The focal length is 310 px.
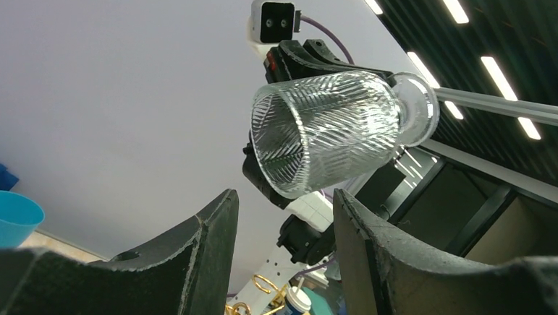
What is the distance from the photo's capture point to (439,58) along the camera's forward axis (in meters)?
2.89

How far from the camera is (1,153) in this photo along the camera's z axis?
0.71 m

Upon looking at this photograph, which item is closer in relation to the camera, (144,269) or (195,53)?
(144,269)

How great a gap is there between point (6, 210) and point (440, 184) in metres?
4.86

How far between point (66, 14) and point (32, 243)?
496 mm

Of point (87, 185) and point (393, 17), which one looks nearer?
point (87, 185)

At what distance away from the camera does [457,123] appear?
3.80m

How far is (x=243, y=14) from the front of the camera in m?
0.76

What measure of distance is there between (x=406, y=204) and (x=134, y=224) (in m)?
4.43

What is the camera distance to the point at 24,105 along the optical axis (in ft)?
2.28

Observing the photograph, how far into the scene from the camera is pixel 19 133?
0.71 meters

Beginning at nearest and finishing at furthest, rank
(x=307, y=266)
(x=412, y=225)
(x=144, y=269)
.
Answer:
(x=144, y=269)
(x=307, y=266)
(x=412, y=225)

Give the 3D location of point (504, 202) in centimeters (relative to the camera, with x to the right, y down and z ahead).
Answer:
(277.2, 55.7, 376.5)

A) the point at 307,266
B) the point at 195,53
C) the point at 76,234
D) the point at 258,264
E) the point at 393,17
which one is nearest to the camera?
the point at 307,266

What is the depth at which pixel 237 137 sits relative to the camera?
865 millimetres

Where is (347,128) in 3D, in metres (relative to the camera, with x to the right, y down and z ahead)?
(0.038, -0.016, 0.170)

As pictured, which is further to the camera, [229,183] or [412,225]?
[412,225]

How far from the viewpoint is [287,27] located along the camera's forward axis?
1.121 feet

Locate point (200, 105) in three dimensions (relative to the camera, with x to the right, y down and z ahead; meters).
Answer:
(-0.203, -0.135, 0.807)

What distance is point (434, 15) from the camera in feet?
7.96

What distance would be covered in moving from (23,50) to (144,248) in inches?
31.88

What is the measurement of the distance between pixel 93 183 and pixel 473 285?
90.1 cm
